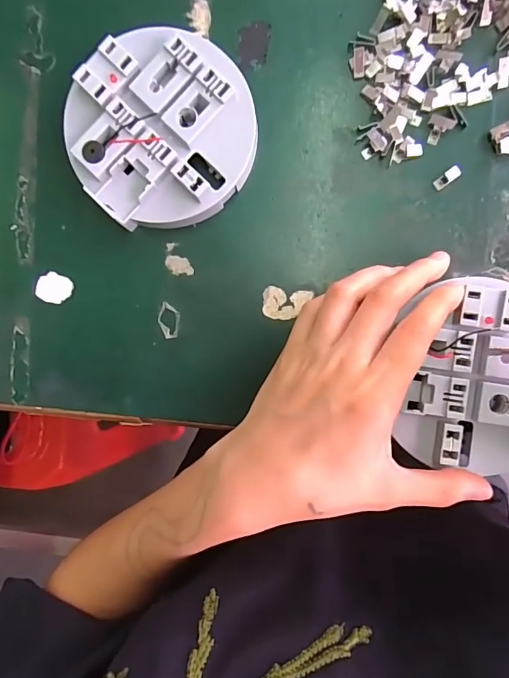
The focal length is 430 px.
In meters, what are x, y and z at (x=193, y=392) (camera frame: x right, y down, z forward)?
(-0.035, 0.031, 0.251)

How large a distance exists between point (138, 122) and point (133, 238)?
61 mm

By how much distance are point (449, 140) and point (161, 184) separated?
0.528 ft

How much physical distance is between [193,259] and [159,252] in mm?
20

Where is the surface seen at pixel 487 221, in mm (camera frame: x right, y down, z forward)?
(130, -66, 241)

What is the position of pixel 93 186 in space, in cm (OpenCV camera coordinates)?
(-8.9, -8.4, 23.8)

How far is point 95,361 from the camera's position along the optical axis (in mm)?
253

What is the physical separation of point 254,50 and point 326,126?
60 mm

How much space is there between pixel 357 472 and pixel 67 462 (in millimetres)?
492

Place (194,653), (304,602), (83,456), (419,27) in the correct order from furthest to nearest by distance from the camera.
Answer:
1. (83,456)
2. (419,27)
3. (304,602)
4. (194,653)

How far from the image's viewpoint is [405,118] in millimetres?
240

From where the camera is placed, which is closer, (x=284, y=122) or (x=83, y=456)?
(x=284, y=122)

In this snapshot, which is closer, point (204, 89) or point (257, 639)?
point (257, 639)

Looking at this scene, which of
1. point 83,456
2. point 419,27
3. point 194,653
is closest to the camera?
point 194,653

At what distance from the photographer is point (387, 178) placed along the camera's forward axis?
0.801 feet

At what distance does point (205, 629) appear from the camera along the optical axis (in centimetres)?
20.1

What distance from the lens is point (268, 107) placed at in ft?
0.81

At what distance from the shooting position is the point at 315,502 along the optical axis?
0.20m

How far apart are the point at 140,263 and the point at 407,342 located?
0.15m

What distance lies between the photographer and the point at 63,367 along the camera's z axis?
0.25 metres

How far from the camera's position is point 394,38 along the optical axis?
0.24 meters

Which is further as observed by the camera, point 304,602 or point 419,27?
point 419,27

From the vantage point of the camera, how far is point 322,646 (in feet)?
0.64
